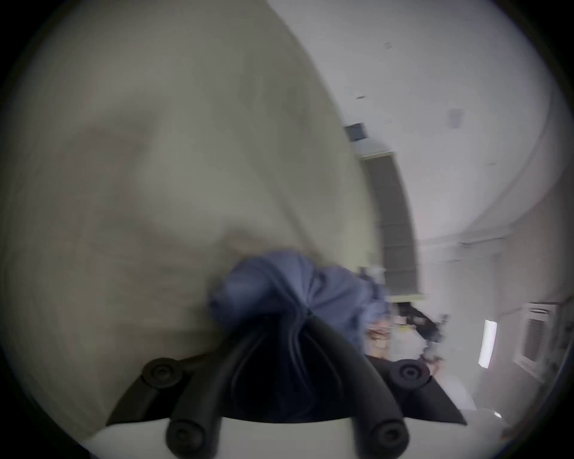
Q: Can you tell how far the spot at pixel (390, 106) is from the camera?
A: 737 mm
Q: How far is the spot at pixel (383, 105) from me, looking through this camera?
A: 747 mm
